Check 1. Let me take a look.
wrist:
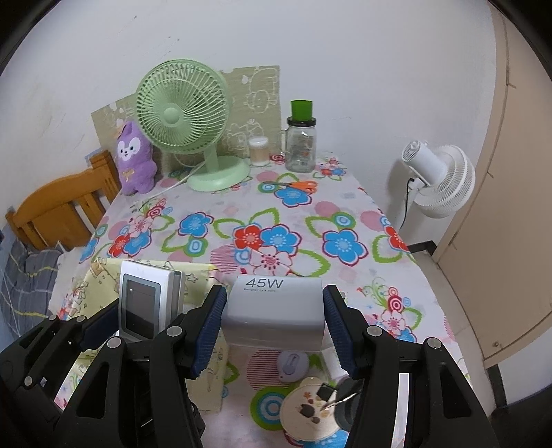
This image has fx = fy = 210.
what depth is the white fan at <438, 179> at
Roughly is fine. 0.53 m
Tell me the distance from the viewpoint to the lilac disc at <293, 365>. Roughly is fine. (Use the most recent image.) 0.21 m
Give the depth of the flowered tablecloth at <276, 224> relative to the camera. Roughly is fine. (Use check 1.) 0.40 m
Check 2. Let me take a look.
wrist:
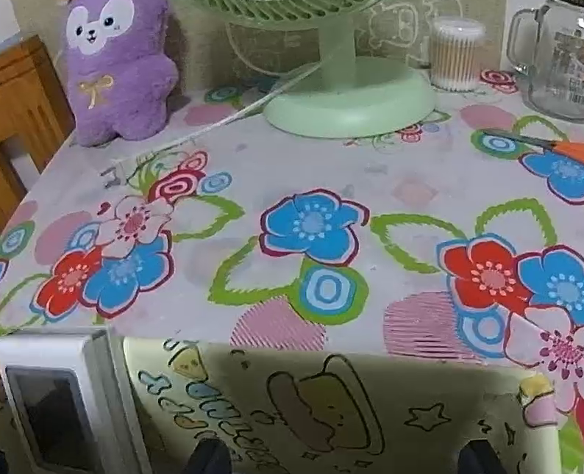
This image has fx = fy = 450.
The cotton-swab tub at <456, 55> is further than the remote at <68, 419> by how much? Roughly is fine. 0.31 m
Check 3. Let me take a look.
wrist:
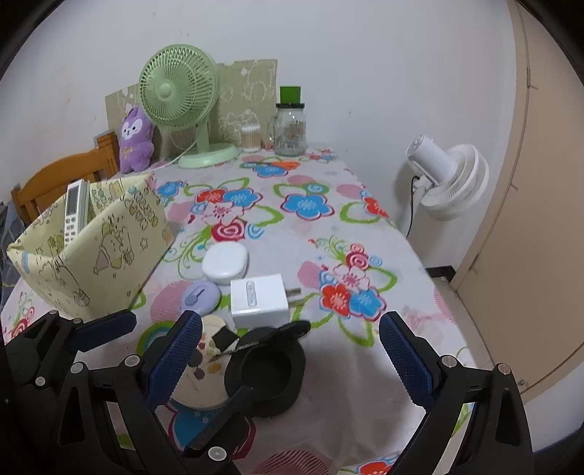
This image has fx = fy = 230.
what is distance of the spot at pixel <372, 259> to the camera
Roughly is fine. 0.25 m
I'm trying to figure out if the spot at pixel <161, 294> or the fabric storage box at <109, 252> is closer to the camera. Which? the fabric storage box at <109, 252>
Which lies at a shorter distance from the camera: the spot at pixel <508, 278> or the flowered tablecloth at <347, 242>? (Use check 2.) the spot at pixel <508, 278>
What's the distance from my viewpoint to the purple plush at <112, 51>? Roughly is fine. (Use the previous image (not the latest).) 0.42 m
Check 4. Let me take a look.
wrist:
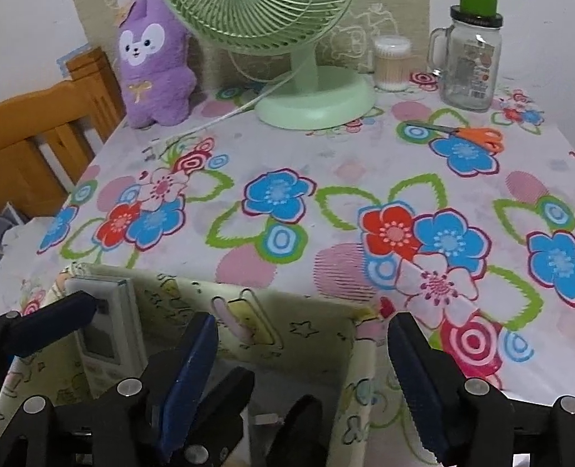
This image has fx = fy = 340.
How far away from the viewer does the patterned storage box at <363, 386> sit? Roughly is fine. 0.12 m
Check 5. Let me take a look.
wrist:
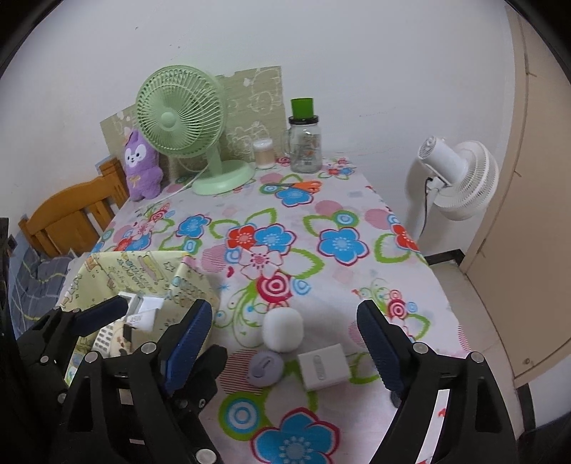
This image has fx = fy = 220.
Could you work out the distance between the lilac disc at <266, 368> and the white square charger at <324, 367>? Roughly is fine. 0.06 m
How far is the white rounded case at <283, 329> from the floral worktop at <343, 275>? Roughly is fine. 0.12 m
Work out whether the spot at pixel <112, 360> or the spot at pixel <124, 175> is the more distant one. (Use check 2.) the spot at pixel <124, 175>
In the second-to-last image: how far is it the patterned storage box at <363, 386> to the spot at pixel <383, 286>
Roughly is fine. 0.14 m
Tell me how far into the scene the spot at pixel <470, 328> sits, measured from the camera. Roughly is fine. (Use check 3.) 0.89 m
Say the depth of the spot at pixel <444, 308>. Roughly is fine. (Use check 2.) 0.24 m
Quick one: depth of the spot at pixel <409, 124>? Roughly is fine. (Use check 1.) 0.59 m
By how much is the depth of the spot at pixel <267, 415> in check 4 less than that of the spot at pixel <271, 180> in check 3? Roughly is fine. 0.24 m
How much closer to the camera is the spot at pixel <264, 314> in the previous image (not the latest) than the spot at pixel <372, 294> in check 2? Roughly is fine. 0.10 m
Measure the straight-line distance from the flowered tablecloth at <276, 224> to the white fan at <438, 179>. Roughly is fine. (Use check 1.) 0.59 m
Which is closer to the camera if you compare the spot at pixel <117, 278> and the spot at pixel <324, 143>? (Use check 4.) the spot at pixel <117, 278>
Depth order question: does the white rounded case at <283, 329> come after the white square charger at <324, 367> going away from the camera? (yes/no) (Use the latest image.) yes
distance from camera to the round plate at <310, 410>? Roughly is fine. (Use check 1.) 0.17 m
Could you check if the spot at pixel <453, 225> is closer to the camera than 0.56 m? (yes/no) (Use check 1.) no
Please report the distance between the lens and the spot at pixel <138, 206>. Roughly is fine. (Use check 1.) 0.48 m
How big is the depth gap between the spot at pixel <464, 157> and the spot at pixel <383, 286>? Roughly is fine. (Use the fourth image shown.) 0.09 m
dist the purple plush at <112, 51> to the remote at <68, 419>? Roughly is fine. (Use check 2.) 0.41 m
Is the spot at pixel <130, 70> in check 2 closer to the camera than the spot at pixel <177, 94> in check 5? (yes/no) no
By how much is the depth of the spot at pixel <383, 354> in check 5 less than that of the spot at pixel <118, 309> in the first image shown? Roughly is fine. 0.03 m
